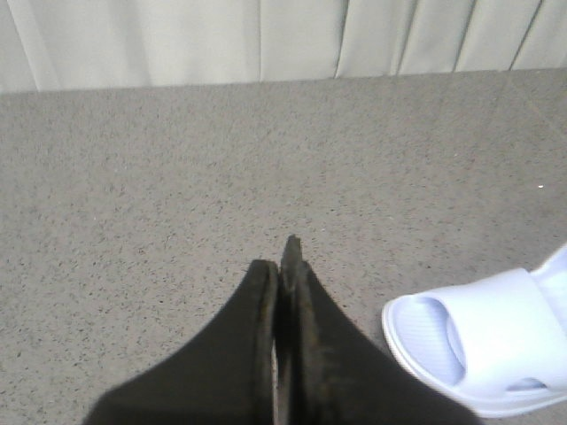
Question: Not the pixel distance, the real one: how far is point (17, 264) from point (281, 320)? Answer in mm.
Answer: Estimated: 404 millimeters.

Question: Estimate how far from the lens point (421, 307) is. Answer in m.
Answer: Depth: 0.368 meters.

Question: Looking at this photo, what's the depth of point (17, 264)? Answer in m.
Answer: Close to 0.416 meters.

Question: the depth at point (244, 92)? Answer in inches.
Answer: Looks like 25.1 inches.

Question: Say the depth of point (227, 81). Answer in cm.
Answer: Approximately 65.7 centimeters.

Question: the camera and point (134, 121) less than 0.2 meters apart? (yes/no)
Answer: No.

